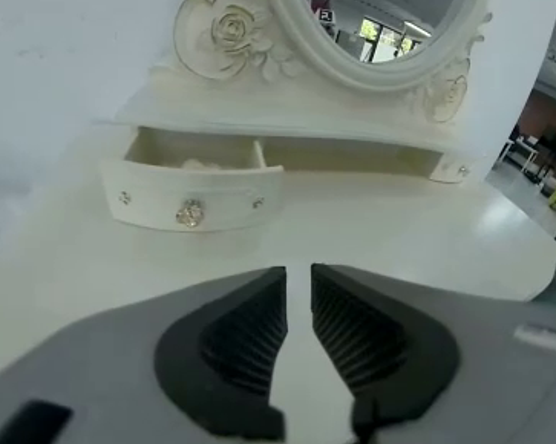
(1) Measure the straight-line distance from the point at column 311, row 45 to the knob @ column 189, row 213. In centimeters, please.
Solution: about 31.6 centimetres
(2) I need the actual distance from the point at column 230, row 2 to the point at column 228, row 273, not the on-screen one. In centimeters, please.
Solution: about 35.7 centimetres
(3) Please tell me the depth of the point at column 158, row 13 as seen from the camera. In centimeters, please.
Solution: about 24.8 centimetres
